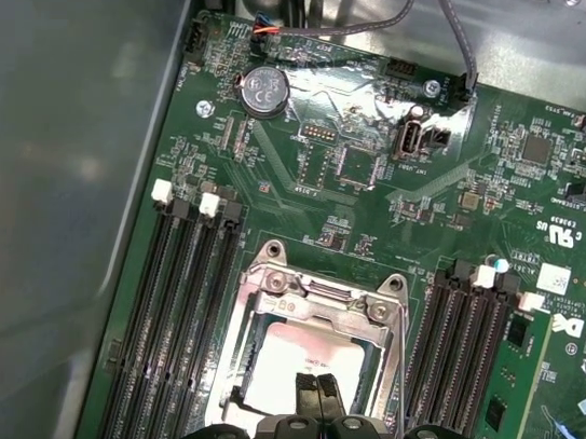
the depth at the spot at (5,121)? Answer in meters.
0.100 metres
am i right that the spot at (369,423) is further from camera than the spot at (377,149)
no
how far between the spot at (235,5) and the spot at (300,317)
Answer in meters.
0.151 metres
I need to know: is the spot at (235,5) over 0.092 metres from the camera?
yes
